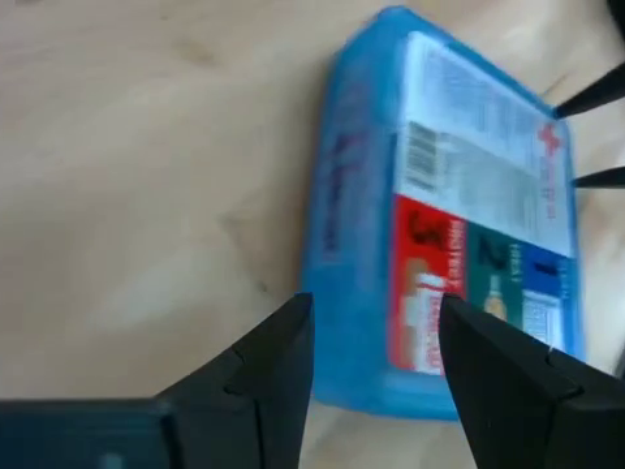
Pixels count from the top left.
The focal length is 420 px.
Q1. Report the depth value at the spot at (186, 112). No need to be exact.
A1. ~18 cm.

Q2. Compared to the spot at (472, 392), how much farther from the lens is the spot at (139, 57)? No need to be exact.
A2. ~10 cm.

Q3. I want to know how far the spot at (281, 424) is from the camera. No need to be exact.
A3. ~7 cm.

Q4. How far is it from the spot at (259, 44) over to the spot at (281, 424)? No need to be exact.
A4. ~19 cm.

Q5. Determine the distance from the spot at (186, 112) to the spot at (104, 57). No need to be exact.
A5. ~4 cm.

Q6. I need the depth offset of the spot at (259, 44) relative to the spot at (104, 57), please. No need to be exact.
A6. ~4 cm.

